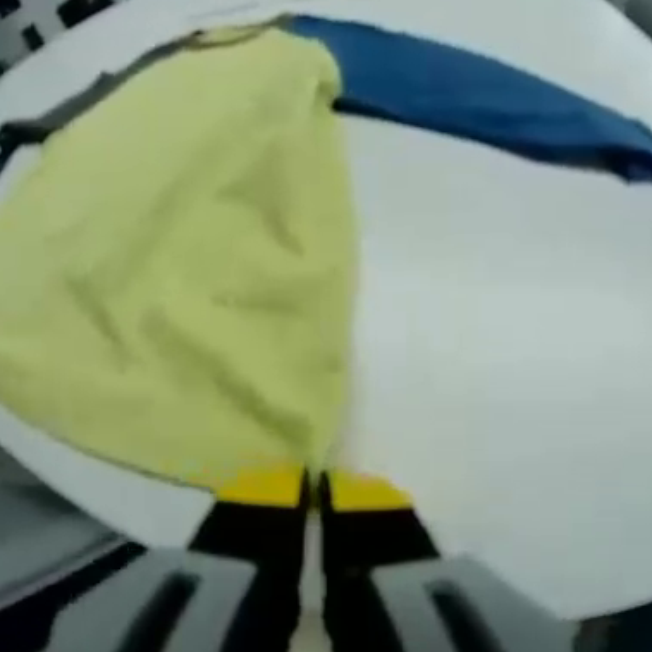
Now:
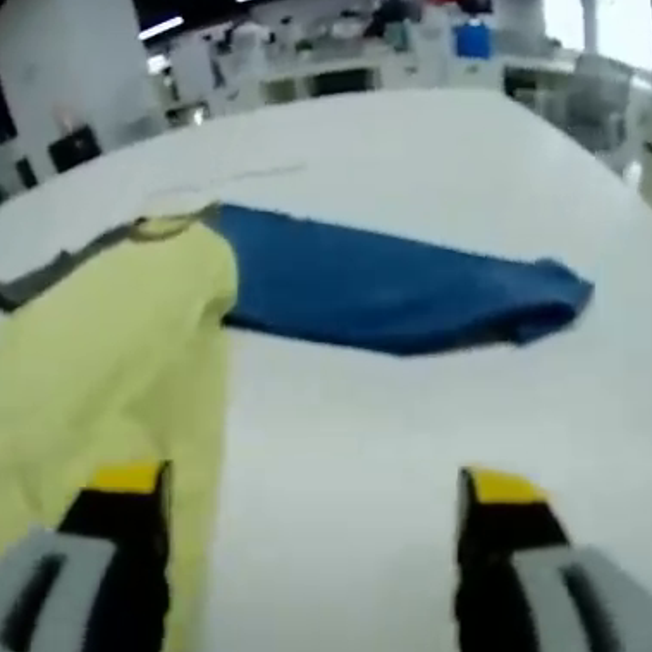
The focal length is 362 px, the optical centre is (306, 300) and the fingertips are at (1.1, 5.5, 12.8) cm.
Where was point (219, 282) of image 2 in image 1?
[323, 70]
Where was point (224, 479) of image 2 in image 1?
[362, 252]
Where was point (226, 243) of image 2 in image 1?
[313, 43]
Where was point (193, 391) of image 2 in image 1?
[313, 166]
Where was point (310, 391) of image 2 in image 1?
[445, 175]
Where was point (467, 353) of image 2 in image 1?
[584, 173]
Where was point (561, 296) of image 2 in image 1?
out of view
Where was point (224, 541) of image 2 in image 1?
[368, 329]
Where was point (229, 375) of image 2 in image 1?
[349, 155]
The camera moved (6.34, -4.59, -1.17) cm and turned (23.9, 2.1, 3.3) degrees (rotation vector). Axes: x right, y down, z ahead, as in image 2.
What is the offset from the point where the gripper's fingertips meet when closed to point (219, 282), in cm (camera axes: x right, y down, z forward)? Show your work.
Same point in image 1: (323, 70)
Lens distortion: noticeable, but triangulation still works here
With the camera's turn undone = (323, 70) rotated by (-23.9, -2.1, -3.3) degrees = (301, 246)
Parallax in x = 301 − 219 = 82 px
Pixels from centre = 301 − 306 = -5 px
Depth = (focal length × move right − pixels from centre × move ahead) ÷ parallax = (362 × 6.34 − (-5) × (-1.17)) ÷ 82 = (2295.08 − 5.85) ÷ 82 = 2289.23 ÷ 82 = 27.9 cm
Right of the camera ≈ -6.9 cm
Down from the camera ≈ -1.4 cm
Offset = (right, down, depth) − fingertips = (-6.9, -1.4, 27.9) − (1.1, 5.5, 12.8) = (-8.0, -6.9, 15.1) cm
Would the fingertips close on that exact spot? no
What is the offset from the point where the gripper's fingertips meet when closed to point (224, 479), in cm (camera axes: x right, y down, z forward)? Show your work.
Same point in image 1: (362, 252)
Lens distortion: too large to triangulate
Depth ≈ 16.8 cm
Right of the camera ≈ -4.3 cm
Down from the camera ≈ 9.2 cm
Offset = (right, down, depth) − fingertips = (-4.3, 9.2, 16.8) − (1.1, 5.5, 12.8) = (-5.4, 3.7, 4.0) cm
Would the fingertips close on that exact spot? no
